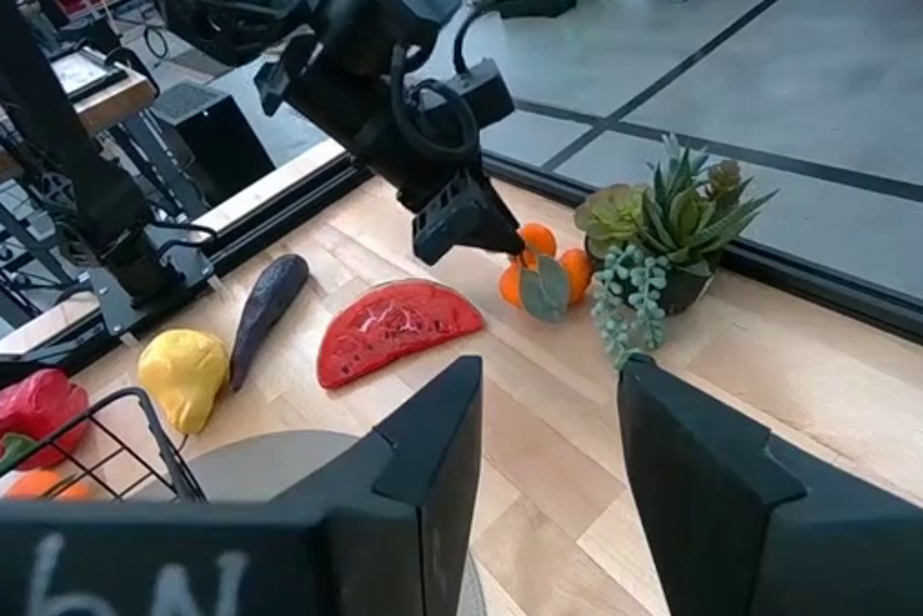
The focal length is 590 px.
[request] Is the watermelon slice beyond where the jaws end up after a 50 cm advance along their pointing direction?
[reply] No
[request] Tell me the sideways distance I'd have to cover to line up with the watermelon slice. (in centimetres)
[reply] Left by 8.8 cm
